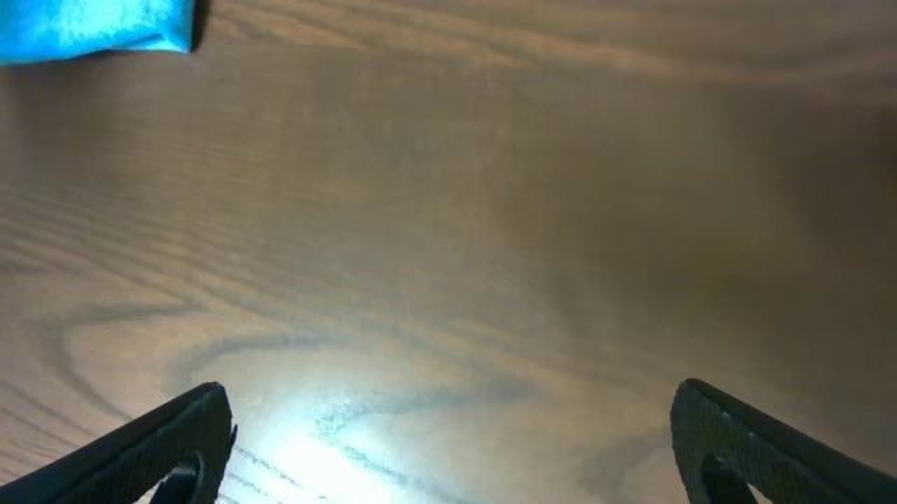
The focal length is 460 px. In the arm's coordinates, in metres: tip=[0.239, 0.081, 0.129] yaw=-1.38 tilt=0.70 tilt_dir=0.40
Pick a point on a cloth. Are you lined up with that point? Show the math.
Cloth: pixel (51, 28)
Going straight down, the gripper lands at: (493, 387)
Offset right in the picture ≈ -0.278 m
Offset up in the picture ≈ 0.219 m
Picture right, in the arm's axes = (cos(yaw), sin(yaw)) = (cos(-1.38), sin(-1.38)) = (0.190, -0.982)
Picture up, in the arm's axes = (-sin(yaw), cos(yaw)) = (0.982, 0.190)
Move = offset right × picture right + offset up × picture up = -0.278 × (0.190, -0.982) + 0.219 × (0.982, 0.190) = (0.162, 0.315) m
Target = tip + move = (0.239, 0.081) + (0.162, 0.315) = (0.401, 0.396) m
Distance to move = √(0.162² + 0.315²) = 0.354 m
Lined up (within 0.02 m)? 0.354 ≥ 0.02, so no
